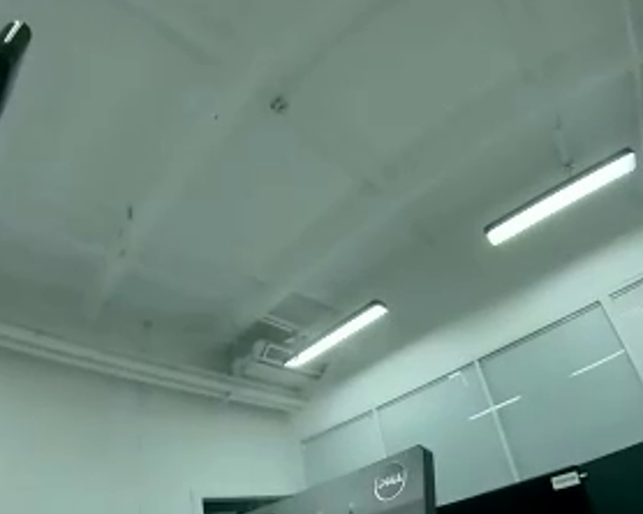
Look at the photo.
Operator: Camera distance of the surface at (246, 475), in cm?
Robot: Around 321.3 centimeters
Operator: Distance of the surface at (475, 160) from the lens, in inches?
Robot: Around 109.9 inches
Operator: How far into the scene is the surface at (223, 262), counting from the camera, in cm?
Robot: Around 326.6 centimeters
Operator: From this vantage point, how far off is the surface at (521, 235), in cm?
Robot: Around 291.9 centimeters
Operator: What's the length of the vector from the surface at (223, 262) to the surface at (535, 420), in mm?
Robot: Around 2960 millimeters
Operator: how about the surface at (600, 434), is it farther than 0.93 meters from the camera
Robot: Yes
